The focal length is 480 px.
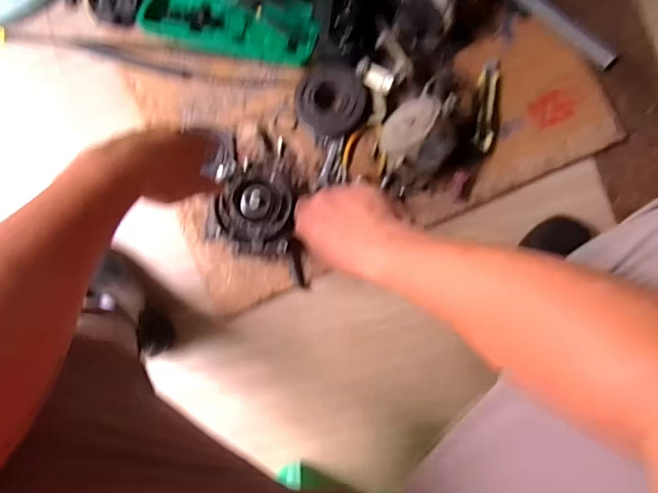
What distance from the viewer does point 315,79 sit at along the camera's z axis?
74.3cm

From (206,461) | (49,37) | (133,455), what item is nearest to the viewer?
(133,455)

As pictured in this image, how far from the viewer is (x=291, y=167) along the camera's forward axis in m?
0.783

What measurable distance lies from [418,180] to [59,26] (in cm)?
69.0

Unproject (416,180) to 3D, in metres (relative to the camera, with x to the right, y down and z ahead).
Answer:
(0.137, -0.105, 0.757)

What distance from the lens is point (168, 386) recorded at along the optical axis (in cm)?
76.4

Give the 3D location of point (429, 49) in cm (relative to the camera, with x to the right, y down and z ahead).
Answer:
(15.7, -30.9, 74.6)

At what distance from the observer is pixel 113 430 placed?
34.2 cm

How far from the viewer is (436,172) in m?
0.751

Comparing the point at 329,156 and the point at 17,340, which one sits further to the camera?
the point at 329,156

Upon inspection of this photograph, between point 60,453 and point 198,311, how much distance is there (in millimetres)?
459

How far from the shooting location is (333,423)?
31.11 inches

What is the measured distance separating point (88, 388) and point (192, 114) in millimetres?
563

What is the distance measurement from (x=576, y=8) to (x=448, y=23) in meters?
0.248

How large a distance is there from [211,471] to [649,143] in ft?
2.599

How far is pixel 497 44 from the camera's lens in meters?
0.781

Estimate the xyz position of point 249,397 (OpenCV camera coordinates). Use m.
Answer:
(-0.132, 0.249, 0.784)

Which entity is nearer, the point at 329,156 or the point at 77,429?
the point at 77,429

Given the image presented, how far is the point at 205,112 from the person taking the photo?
794mm

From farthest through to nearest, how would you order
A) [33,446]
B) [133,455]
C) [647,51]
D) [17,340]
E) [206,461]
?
[647,51]
[206,461]
[133,455]
[33,446]
[17,340]

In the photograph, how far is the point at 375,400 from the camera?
0.781 meters

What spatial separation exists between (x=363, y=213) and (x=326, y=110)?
38.7 centimetres

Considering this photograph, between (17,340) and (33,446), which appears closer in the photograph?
(17,340)
